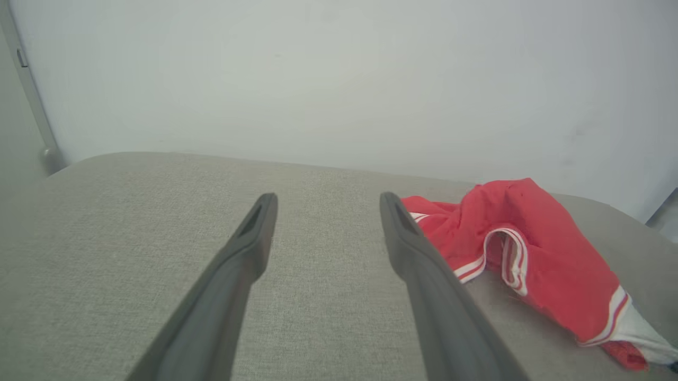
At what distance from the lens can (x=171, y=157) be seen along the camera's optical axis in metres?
0.436

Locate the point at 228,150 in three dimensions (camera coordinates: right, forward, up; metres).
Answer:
(-0.275, 0.655, 0.084)

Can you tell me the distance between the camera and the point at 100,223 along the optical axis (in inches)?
10.68

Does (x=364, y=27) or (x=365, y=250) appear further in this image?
(x=364, y=27)

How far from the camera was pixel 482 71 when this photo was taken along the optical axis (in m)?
0.602

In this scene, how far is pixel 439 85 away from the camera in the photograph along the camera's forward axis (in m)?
0.610

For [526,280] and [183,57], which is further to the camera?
[183,57]

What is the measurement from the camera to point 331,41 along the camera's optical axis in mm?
551

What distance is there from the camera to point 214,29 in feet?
1.728

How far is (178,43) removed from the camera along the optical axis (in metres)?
0.533

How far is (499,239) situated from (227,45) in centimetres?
60.1

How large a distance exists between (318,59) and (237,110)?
22.1 cm

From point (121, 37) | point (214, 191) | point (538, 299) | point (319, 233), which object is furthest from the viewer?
point (121, 37)

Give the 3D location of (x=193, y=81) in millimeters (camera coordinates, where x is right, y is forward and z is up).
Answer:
(-321, 572, 228)

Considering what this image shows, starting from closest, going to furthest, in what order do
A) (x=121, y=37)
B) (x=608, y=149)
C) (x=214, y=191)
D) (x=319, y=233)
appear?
(x=319, y=233), (x=214, y=191), (x=121, y=37), (x=608, y=149)

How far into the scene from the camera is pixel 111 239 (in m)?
0.253

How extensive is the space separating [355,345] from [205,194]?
10.13 inches

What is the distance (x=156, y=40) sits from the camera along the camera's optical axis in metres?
0.528

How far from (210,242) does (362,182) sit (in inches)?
9.90

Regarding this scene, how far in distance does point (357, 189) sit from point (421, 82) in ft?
1.168

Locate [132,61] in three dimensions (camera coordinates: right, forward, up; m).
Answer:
(-0.444, 0.543, 0.266)

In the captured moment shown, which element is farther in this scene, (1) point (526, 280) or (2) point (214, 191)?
(2) point (214, 191)

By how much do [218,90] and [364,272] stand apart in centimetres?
53.3
